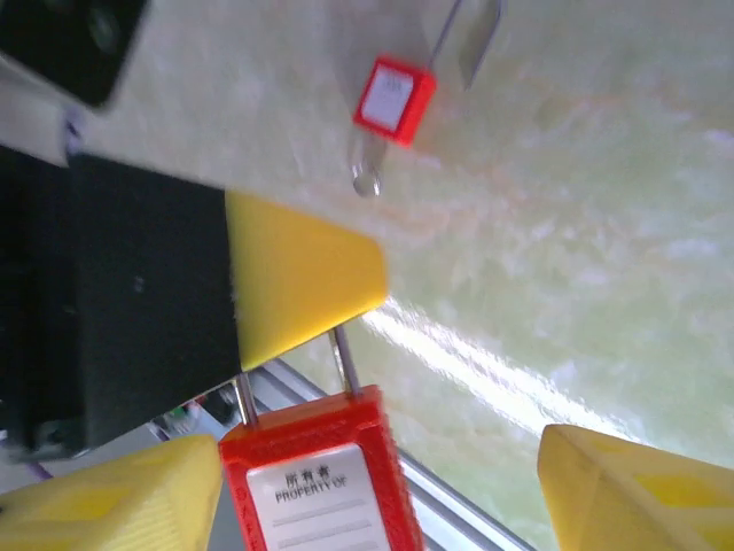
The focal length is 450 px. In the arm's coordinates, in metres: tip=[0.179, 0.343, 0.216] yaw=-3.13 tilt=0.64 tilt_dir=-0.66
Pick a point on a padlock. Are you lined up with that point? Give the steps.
Padlock: pixel (314, 473)
Spot straight below the gripper: (390, 442)
Error right in the image: about -0.016 m
Error up in the image: about -0.008 m
Image right, in the arm's axes = (cos(yaw), sin(yaw)) = (cos(-3.13), sin(-3.13)) = (-1.000, -0.012)
Image up, in the arm's axes = (-sin(yaw), cos(yaw)) = (0.012, -1.000)
Move = error right * image right + error up * image up = -0.016 * (-1.000, -0.012) + (-0.008) * (0.012, -1.000) = (0.016, 0.008) m
Target = tip + move = (0.179, 0.343) + (0.016, 0.008) = (0.195, 0.351) m
Distance to move = sqrt(0.016^2 + 0.008^2) = 0.018 m
Lined up (within 0.02 m)? 0.018 < 0.02, so yes
